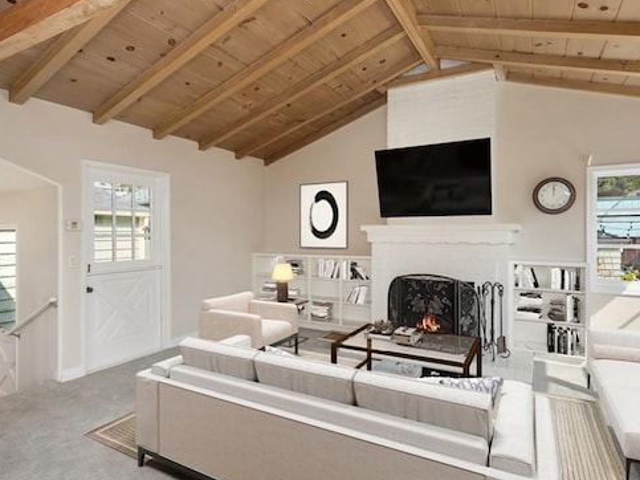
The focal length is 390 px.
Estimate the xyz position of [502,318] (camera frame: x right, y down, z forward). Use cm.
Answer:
(204, 88, 433)

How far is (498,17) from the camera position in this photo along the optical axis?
3181 millimetres

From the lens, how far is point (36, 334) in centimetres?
409

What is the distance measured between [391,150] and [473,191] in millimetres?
1050

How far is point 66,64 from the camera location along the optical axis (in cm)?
319

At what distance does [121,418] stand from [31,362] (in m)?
1.92

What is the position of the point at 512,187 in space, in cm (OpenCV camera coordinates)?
(224, -61, 450)

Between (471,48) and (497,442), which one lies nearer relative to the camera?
(497,442)

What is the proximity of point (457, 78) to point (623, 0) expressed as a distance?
205cm

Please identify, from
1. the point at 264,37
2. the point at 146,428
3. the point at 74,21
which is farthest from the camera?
the point at 264,37

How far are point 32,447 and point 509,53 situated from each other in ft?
16.7

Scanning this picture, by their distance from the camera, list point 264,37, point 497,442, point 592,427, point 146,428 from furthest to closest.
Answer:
point 264,37 > point 592,427 > point 146,428 > point 497,442

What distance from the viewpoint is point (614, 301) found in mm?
4079

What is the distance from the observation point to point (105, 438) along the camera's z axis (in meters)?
2.73

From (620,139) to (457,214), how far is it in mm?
1769

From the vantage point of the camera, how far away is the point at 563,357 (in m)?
4.23

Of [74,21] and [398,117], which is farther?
[398,117]

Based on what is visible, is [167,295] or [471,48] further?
[167,295]

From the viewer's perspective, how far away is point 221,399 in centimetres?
207

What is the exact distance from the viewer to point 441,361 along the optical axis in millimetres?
3136

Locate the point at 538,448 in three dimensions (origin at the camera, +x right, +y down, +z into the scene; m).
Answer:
(0.88, 0.84, 1.57)

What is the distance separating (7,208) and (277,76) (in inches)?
130

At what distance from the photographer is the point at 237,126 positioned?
15.9 feet
